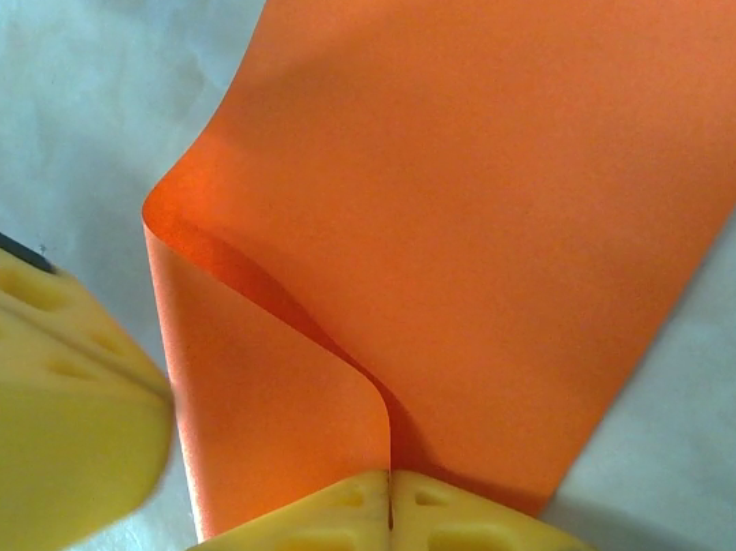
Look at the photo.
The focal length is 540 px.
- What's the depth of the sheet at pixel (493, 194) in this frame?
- It's roughly 8.9cm from the lens.
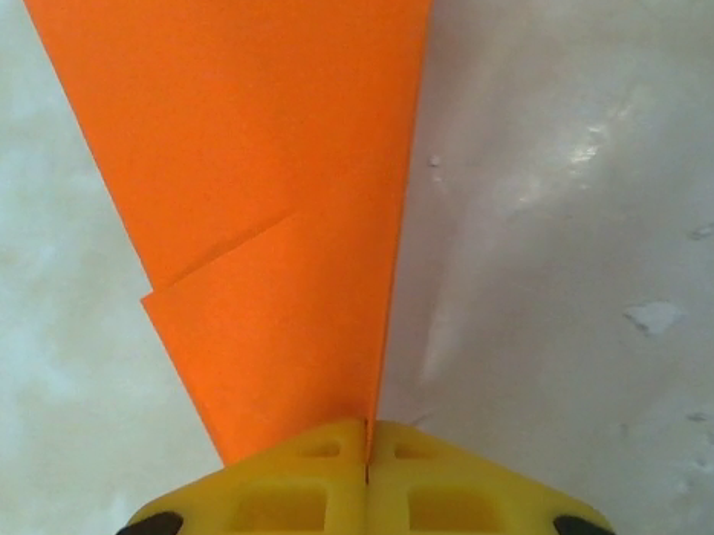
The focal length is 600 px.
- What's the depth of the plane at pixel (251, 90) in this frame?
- It's roughly 11.2cm from the lens.
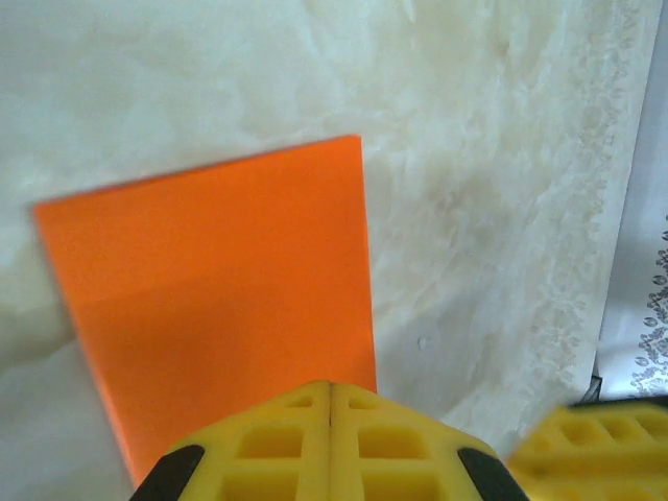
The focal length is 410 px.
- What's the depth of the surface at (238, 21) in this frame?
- It's roughly 10.4cm from the lens.
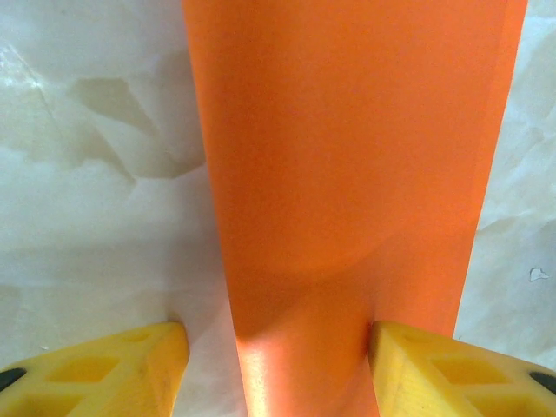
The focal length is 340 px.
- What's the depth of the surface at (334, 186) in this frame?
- It's roughly 8.2cm from the lens.
